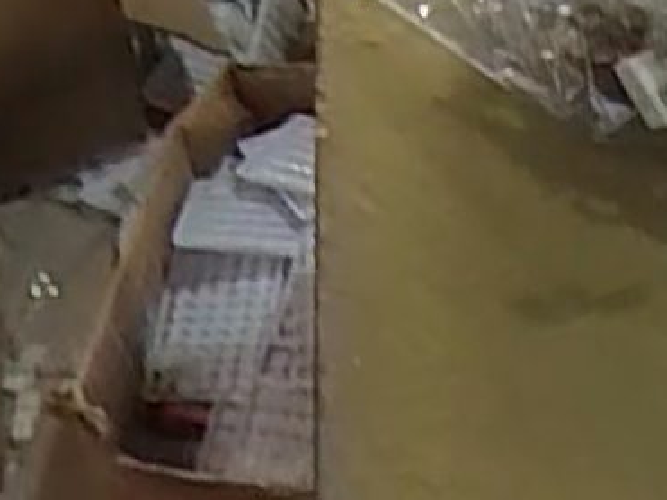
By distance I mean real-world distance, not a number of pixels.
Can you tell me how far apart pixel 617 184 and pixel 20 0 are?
3.120ft

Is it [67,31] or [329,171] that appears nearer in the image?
[329,171]

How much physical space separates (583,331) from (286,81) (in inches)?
28.80

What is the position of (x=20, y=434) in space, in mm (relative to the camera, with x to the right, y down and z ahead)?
(-282, 166, 1242)

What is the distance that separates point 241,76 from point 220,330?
0.807 feet

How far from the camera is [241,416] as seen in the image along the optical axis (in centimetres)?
94.5

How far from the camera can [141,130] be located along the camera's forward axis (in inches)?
55.48

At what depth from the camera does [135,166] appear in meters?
1.432

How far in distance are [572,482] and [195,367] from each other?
0.647m

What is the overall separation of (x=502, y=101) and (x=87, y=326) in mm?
892

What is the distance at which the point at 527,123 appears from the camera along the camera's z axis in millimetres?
469

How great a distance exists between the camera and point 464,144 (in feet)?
1.516

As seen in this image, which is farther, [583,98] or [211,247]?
[211,247]

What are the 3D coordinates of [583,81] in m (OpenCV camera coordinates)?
(0.094, -0.063, 0.468)

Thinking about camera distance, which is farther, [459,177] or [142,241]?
[142,241]

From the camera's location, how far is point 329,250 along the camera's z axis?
425mm

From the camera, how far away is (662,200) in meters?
0.439

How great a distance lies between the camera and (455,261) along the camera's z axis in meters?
0.425

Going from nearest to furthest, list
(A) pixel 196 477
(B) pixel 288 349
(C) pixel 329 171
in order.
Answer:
(C) pixel 329 171
(A) pixel 196 477
(B) pixel 288 349

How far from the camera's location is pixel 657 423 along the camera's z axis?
37.7cm

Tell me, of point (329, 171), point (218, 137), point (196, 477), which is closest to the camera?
point (329, 171)

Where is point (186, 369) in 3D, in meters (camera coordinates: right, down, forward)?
(-0.108, 0.089, 0.994)

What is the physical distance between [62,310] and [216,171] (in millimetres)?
336
